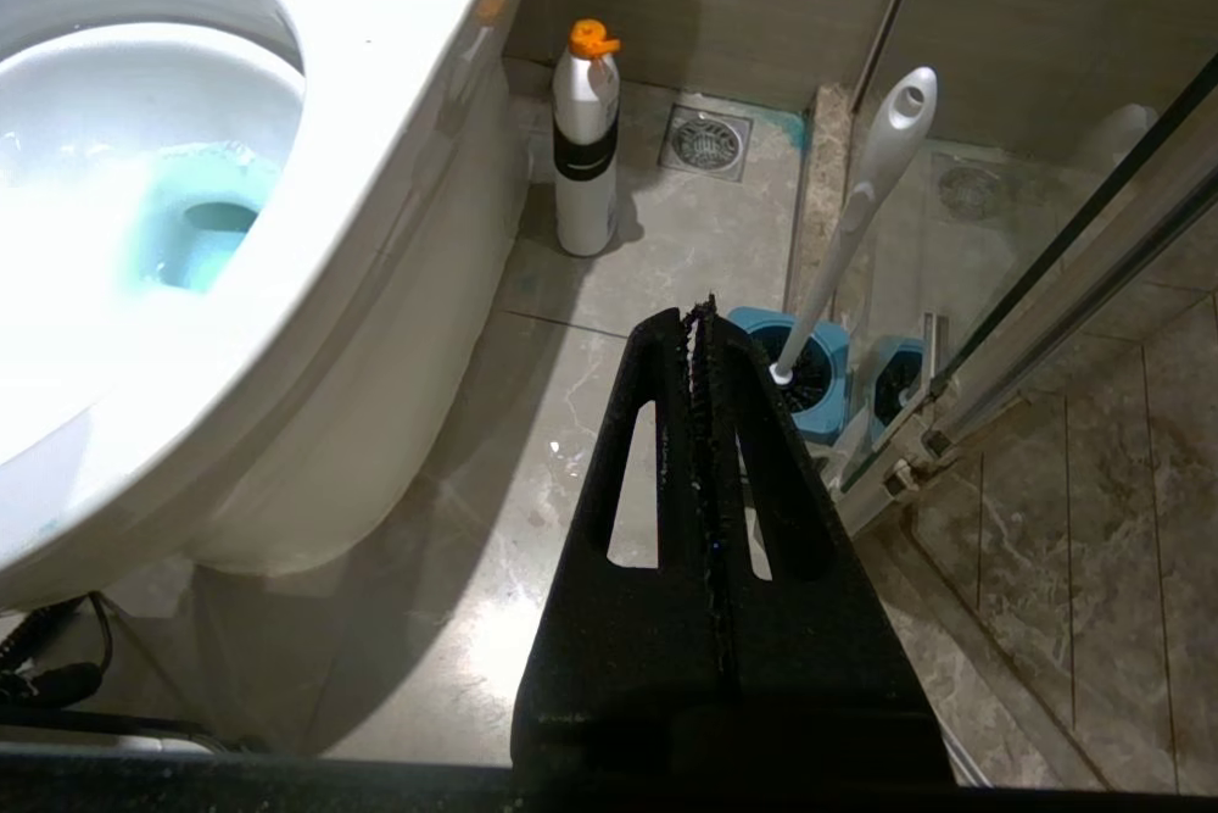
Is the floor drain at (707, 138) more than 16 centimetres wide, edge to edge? No
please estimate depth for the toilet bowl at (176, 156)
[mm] That's 568 millimetres.
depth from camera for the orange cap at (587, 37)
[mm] Roughly 628 millimetres from the viewpoint.
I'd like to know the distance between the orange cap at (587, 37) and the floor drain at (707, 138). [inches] Close to 13.0 inches.
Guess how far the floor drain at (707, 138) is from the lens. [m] About 0.930 metres.
